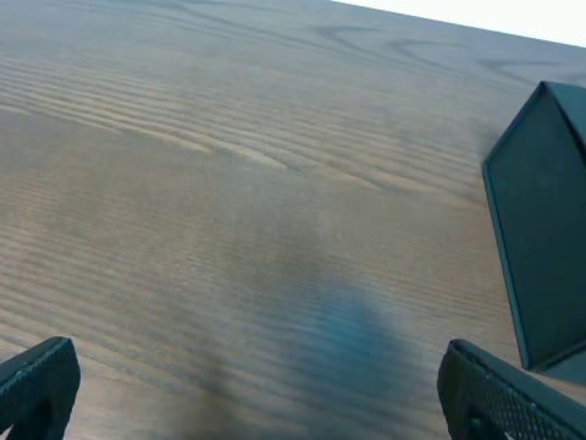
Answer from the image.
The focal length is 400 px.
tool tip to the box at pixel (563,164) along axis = 0.156 metres
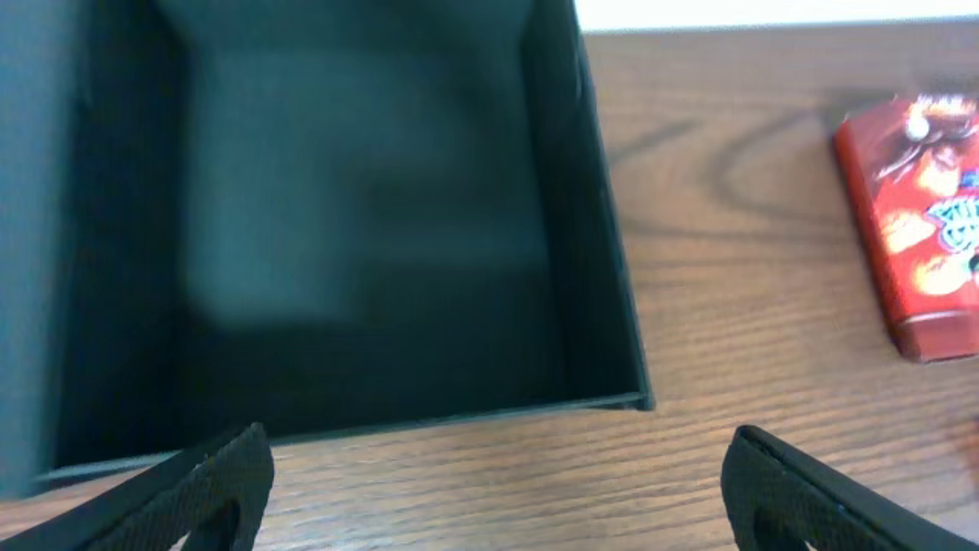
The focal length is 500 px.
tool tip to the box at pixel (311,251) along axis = 0.147 metres
